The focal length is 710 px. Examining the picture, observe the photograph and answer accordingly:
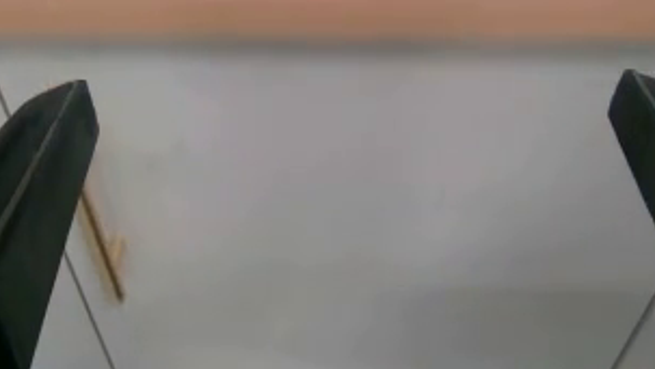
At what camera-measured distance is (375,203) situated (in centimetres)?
42.7

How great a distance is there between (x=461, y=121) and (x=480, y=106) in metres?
0.015

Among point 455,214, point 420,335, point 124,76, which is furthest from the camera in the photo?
point 420,335

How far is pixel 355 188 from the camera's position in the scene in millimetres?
414

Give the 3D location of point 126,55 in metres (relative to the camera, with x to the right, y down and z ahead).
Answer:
(-0.096, -0.062, 0.330)

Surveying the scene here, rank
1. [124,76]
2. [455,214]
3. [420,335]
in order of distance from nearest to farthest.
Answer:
[124,76], [455,214], [420,335]

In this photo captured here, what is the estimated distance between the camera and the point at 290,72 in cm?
34.0

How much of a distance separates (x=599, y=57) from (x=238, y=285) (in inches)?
11.30

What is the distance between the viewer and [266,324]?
543mm

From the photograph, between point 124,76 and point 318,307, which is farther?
point 318,307

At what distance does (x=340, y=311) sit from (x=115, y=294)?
0.531 ft

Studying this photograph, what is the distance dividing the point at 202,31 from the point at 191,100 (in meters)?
0.054

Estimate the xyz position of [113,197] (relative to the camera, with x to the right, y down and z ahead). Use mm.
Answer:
(-129, 7, 420)

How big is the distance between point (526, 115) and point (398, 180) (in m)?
0.083

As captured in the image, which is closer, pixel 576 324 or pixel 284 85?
pixel 284 85

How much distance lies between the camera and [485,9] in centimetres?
31.7

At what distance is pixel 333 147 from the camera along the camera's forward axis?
1.265 feet

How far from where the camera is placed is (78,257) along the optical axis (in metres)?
0.469

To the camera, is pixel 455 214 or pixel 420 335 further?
pixel 420 335

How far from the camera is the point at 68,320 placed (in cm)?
54.3

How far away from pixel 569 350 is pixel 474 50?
1.118ft

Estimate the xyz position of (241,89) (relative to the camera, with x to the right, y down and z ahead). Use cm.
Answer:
(-4.4, -4.8, 35.0)

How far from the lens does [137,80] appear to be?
344mm
